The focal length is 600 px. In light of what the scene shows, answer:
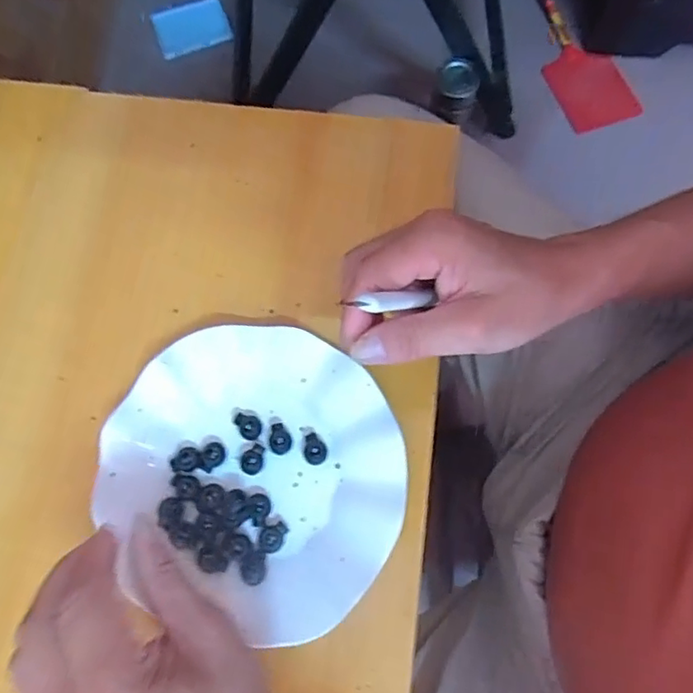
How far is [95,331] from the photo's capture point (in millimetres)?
411

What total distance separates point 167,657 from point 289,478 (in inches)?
5.93

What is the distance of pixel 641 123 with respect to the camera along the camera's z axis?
1.12 metres

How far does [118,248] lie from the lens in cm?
42.7

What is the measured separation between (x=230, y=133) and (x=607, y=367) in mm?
340

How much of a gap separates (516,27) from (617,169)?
340mm

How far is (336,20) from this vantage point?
1.03m

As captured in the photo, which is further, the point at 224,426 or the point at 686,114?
the point at 686,114

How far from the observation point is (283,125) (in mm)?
434

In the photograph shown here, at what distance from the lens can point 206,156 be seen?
1.442 feet

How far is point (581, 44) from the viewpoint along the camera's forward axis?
1.07m

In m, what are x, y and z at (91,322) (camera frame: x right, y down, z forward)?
(-0.178, -0.017, 0.412)

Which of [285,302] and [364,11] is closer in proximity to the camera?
[285,302]

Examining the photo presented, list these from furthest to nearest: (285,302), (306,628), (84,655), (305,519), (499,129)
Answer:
(499,129), (285,302), (305,519), (306,628), (84,655)

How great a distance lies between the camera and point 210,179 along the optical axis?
0.43 meters

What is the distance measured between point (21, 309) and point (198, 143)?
0.17 m

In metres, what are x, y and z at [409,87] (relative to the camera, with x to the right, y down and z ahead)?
(0.113, -0.466, 1.064)

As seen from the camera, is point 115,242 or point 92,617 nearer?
point 92,617

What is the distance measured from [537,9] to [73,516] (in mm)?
1166

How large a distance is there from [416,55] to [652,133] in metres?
0.47

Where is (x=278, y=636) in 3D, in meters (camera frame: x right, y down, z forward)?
(-0.038, 0.162, 0.338)

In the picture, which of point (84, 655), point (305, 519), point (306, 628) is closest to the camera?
point (84, 655)

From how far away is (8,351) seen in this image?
410 mm
